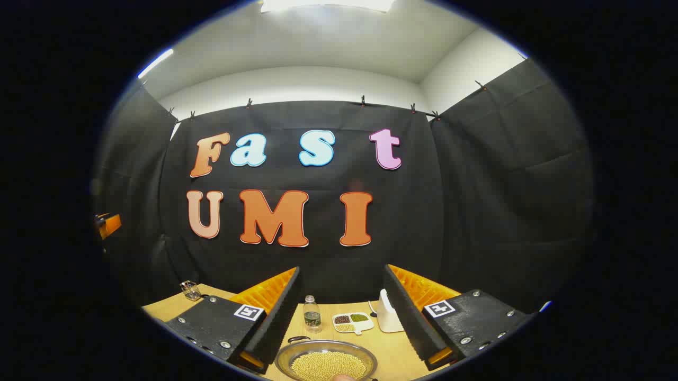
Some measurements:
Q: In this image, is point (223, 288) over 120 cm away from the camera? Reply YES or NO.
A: NO.
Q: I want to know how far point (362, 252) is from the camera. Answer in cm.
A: 83 cm.
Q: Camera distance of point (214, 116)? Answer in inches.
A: 35 in.
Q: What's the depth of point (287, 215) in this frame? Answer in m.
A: 0.80 m.
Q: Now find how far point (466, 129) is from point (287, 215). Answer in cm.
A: 118 cm.
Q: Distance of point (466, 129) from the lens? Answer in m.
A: 0.74 m.
